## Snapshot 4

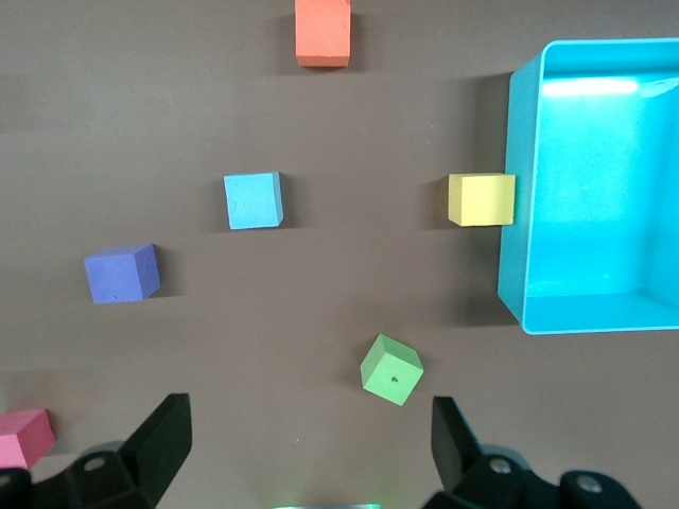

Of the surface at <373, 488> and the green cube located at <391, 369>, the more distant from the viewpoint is the surface at <373, 488>.
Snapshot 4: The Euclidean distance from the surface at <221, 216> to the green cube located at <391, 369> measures 0.302m.
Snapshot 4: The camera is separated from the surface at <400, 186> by 0.542m.
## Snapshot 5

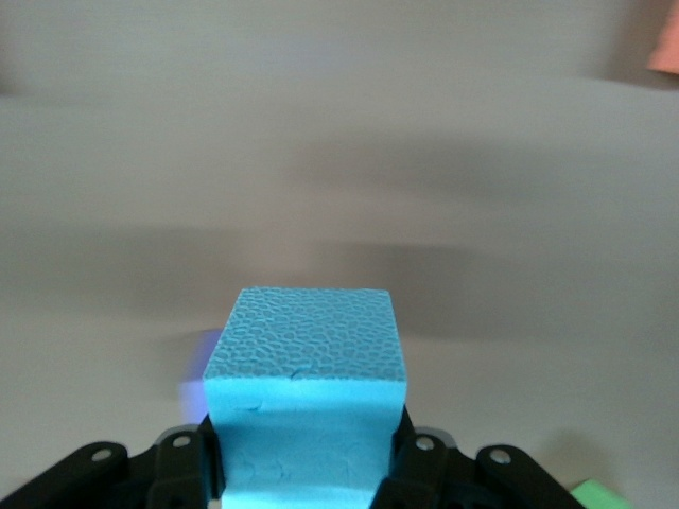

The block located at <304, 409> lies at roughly 0.119m from the camera.
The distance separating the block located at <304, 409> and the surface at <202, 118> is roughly 0.201m.
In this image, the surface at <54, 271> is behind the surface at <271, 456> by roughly 0.163m.
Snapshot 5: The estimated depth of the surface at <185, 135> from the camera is 0.257m.
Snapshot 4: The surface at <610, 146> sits 0.534m from the camera.
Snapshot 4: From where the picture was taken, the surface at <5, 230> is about 0.543m away.
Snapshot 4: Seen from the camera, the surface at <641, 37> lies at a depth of 0.506m.
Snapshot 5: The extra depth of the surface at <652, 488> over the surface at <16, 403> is 0.077m.
